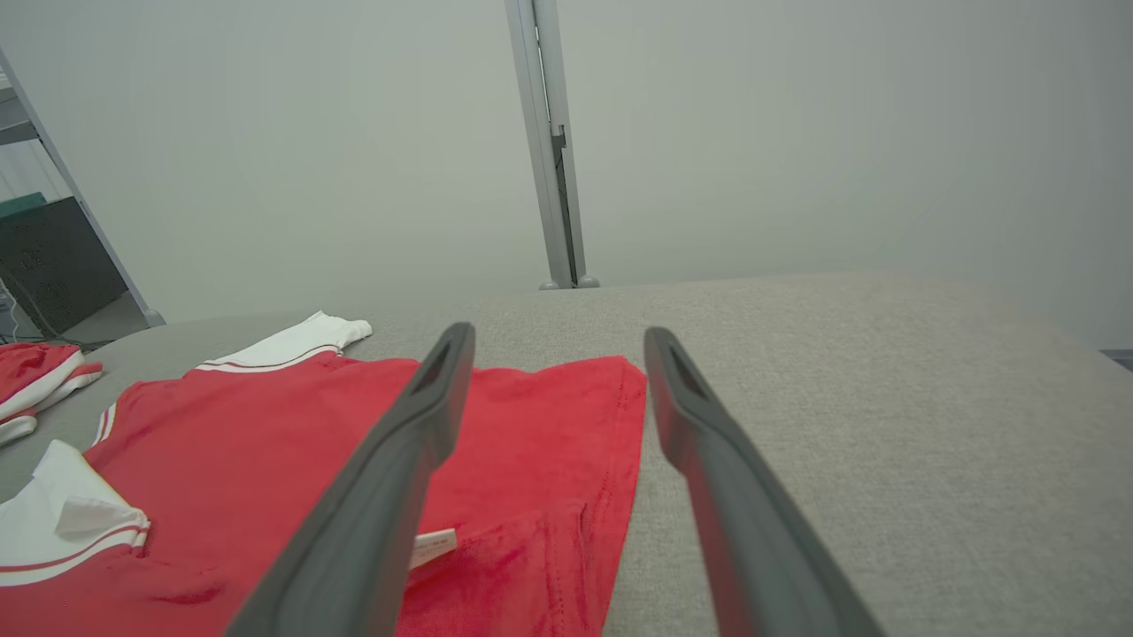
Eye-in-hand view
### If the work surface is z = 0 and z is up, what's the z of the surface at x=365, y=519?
14.4 centimeters

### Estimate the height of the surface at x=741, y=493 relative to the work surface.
13.5 centimeters

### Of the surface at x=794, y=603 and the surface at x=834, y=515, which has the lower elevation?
the surface at x=834, y=515

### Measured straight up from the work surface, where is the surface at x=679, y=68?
19.0 centimeters

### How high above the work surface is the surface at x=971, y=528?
0.0 centimeters

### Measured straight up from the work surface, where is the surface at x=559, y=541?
3.2 centimeters

